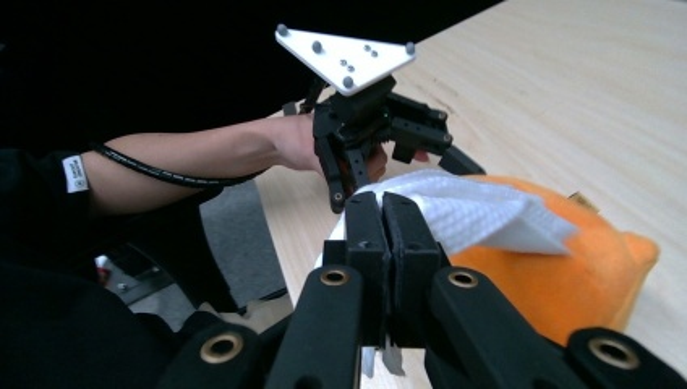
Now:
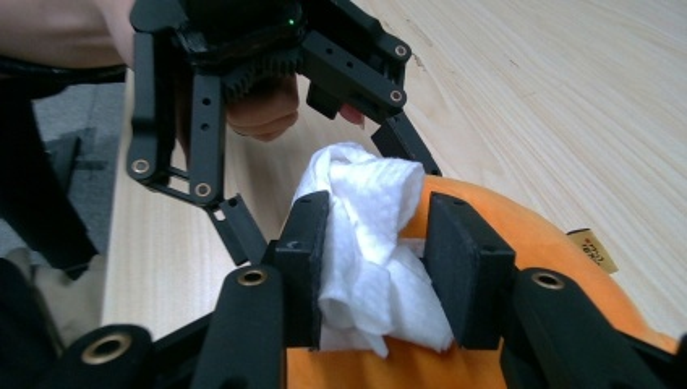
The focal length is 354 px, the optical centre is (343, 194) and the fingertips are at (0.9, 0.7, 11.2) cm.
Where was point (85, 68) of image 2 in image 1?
[250, 174]
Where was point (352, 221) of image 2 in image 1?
[429, 219]
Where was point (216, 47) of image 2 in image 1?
[356, 135]
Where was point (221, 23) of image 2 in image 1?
[355, 124]
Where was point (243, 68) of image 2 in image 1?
[366, 143]
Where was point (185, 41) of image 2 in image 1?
[342, 136]
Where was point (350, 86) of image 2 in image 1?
[420, 139]
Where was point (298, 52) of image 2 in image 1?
[390, 129]
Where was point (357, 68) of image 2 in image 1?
[422, 129]
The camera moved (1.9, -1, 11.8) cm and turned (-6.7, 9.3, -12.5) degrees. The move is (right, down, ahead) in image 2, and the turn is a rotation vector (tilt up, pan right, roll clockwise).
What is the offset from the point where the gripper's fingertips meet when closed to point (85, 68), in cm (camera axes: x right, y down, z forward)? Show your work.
Match in image 1: (250, 174)
Lens distortion: small
With the camera's turn undone = (250, 174) rotated by (6.7, -9.3, 12.5) degrees = (195, 102)
Disparity in x = 195 - 85 = 110 px
Pixels from centre = 195 - 343 = -148 px
Depth = (focal length × move right - pixels from centre × move ahead) / disparity = (354 × 1.9 - (-148) × 11.8) / 110 = (672.6 - (-1746.4)) / 110 = 2419 / 110 = 22.0 cm
Right of the camera ≈ -16.3 cm
Down from the camera ≈ -7.9 cm
Offset = (right, down, depth) - fingertips = (-16.3, -7.9, 22.0) - (0.9, 0.7, 11.2) = (-17.2, -8.6, 10.8) cm
Between the fingers? no
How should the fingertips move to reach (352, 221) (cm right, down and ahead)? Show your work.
Match in image 1: (429, 219)
Lens distortion: small
With the camera's turn undone = (429, 219) rotated by (6.7, -9.3, 12.5) degrees = (367, 189)
Disparity in y = 189 - 221 = -32 px
Pixels from centre = 189 - 194 = -5 px
Depth = (focal length × move down - pixels from centre × move ahead) / disparity = (354 × (-1) - (-5) × 11.8) / (-32) = (-354 - (-59)) / (-32) = -295 / (-32) = 9.2 cm
Right of the camera = (x - centre x) × depth / focal length = (352 - 343) × 9.2 / 354 = 0.2 cm
Down from the camera = (y - centre y) × depth / focal length = (221 - 194) × 9.2 / 354 = 0.7 cm
Offset = (right, down, depth) - fingertips = (0.2, 0.7, 9.2) - (0.9, 0.7, 11.2) = (-0.7, 0.0, -2.0) cm
Between the fingers? yes
